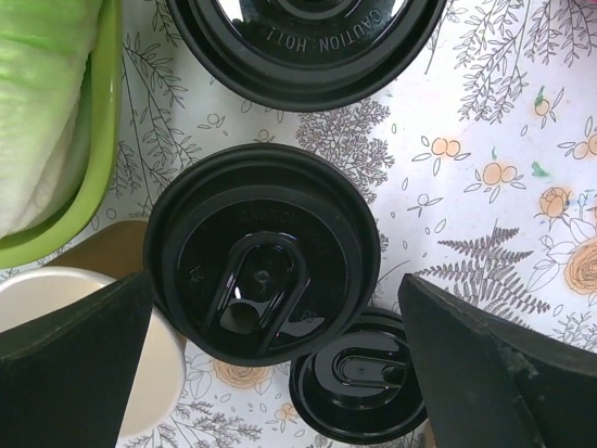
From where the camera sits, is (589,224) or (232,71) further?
(589,224)

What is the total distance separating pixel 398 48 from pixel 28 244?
15.5 cm

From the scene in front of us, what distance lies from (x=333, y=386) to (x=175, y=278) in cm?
16.8

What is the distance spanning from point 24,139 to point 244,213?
69 mm

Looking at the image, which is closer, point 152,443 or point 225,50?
point 225,50

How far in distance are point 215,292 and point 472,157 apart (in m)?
0.172

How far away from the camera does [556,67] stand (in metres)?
0.232

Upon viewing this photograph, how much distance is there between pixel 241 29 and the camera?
0.123m

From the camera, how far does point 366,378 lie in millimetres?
272

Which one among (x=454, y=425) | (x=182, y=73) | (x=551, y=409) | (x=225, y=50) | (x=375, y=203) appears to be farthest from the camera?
(x=375, y=203)

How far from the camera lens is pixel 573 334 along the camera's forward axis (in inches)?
11.52

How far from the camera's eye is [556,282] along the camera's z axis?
0.278 metres

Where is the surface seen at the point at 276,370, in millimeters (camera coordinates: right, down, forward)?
(-15, 100, 289)

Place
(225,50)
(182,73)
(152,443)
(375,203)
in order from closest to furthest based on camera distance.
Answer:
(225,50) → (182,73) → (375,203) → (152,443)

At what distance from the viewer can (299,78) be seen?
12.8 centimetres

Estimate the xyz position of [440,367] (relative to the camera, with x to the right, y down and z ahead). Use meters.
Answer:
(0.038, 0.038, 0.114)

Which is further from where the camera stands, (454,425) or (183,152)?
(183,152)

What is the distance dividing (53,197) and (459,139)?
204mm

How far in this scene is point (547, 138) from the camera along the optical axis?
0.245m

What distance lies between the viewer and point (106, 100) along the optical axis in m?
0.147

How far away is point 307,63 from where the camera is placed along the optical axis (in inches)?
4.99

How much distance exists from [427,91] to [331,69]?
123 mm

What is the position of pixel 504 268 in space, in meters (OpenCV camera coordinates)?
(0.129, 0.028, 0.272)
